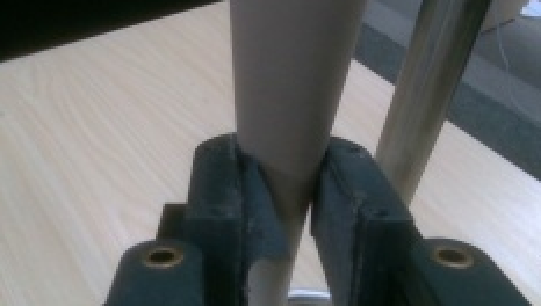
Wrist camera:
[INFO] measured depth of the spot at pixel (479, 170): 51.2 centimetres
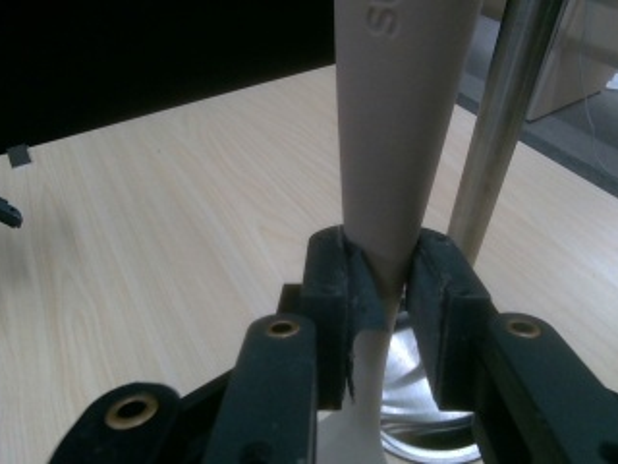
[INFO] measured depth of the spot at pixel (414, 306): 9.6 centimetres
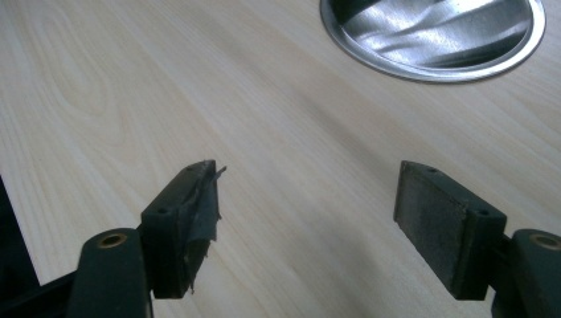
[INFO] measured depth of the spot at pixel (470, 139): 15.3 centimetres
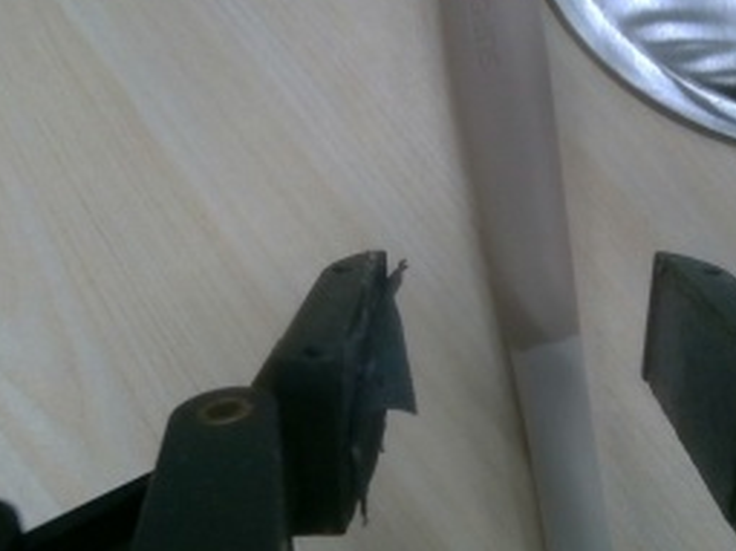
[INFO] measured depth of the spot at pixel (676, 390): 8.6 centimetres
